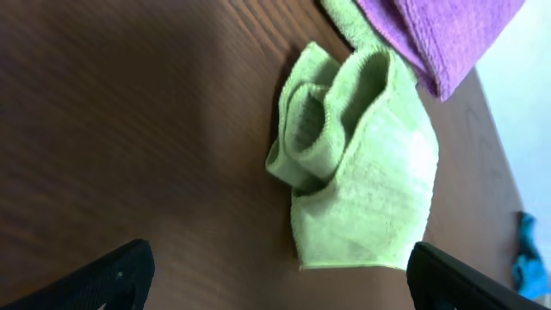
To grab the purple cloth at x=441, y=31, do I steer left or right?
right
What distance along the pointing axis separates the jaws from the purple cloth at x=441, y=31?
141 millimeters
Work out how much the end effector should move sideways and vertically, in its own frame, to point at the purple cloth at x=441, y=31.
115 millimeters right, 65 millimeters up
